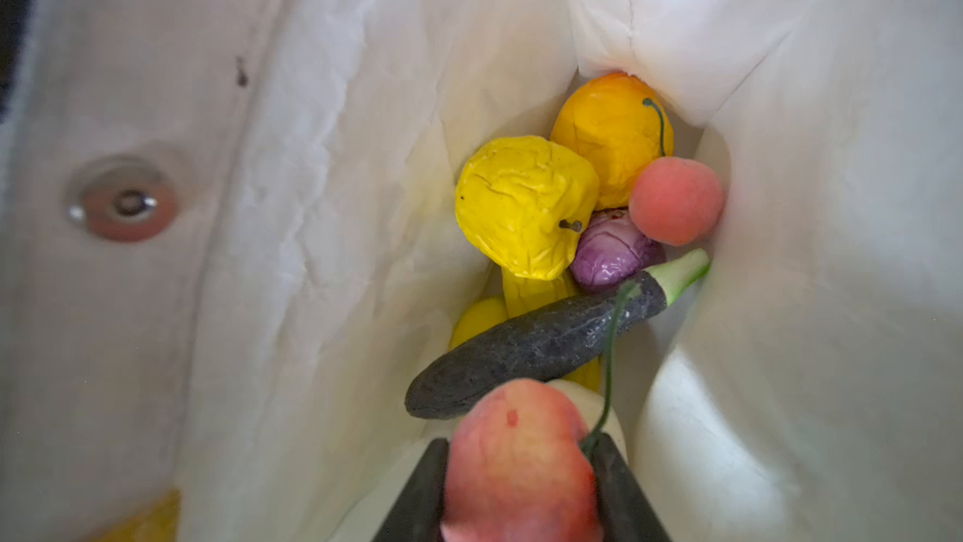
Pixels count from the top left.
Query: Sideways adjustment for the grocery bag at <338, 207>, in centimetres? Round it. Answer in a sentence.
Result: The sideways correction needed to align the end effector with the grocery bag at <338, 207> is 5cm left.
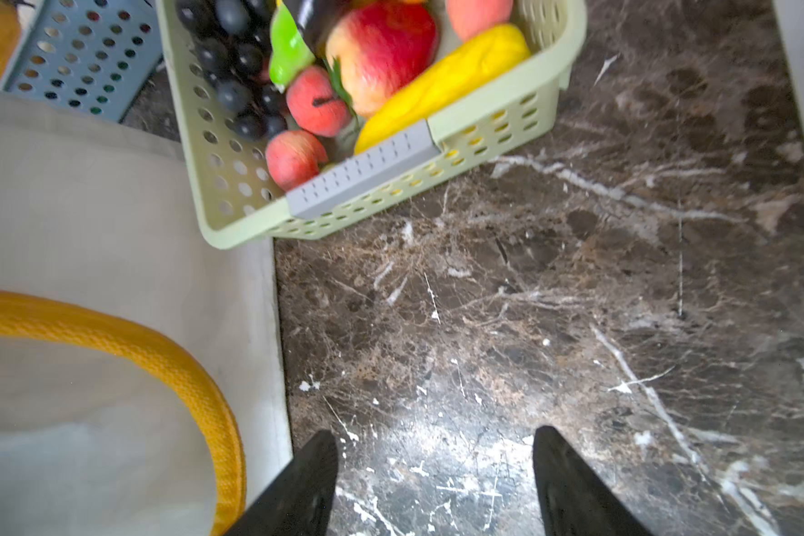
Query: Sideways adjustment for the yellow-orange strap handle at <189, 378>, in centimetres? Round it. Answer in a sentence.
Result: The sideways correction needed to align the end effector with the yellow-orange strap handle at <189, 378> is 13cm left.
